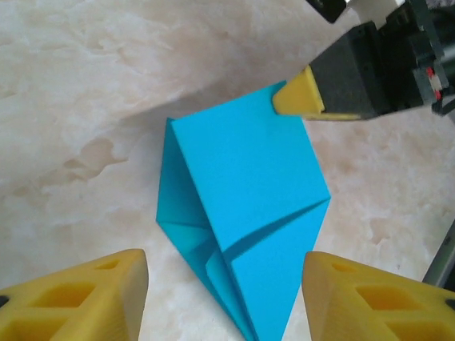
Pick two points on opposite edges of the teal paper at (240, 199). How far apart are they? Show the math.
True size ≈ 16.8 cm
Endpoints: (207, 109), (286, 324)
Apparent size = √((286 - 207)² + (324 - 109)²) = 229 px
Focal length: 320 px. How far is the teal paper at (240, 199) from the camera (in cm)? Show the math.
Distance = focal length · true size / apparent size = 320 · 16.8 / 229 = 23.5 cm
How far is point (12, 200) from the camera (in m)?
0.202
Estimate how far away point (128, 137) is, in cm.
25.9
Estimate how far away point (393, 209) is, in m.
0.382
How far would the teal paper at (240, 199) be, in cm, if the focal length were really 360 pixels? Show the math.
Distance = focal length · true size / apparent size = 360 · 16.8 / 229 = 26.4 cm
